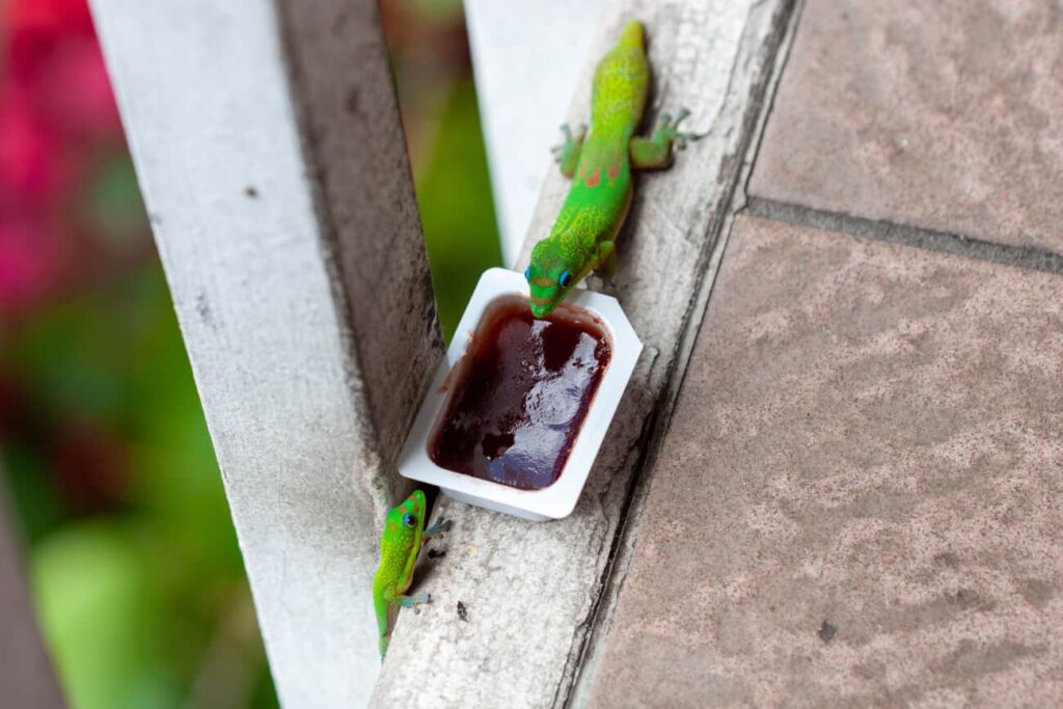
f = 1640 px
Can you tell if the gecko seen at (x=601, y=174) is closer to the camera than the white plastic container? (Y/N)
Answer:
N.
Depth of point (x=1052, y=136) minus depth of point (x=198, y=254)? Measure in cm. A rough figure will do. Tell me briefly.
Answer:
Just about 9 centimeters.
What depth does the camera see point (x=20, y=169) at? Measure in cm. A rough figure will do. Tell me briefly.
Answer:
39 centimeters.
Tell me how far it is between the white plastic container seen at (x=585, y=436) and the gecko seen at (x=601, y=174). Measure in cm. A rough figure will do. Tell me briefly.
Answer:
About 7 centimeters, straight-line.
Estimate depth: point (x=664, y=547). Measure in cm. A rough figure will do. Tell me briefly.
Answer:
It's about 29 centimeters away.
